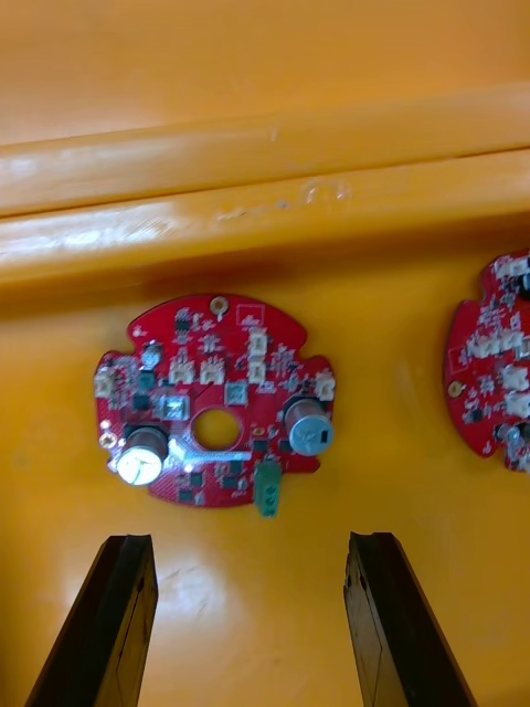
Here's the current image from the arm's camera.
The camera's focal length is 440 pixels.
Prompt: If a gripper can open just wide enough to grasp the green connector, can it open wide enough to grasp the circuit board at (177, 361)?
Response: no

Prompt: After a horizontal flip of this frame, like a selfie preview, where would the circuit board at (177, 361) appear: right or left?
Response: right

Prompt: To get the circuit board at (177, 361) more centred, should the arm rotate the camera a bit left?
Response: yes

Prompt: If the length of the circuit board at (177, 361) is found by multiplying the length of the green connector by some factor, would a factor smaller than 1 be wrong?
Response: yes

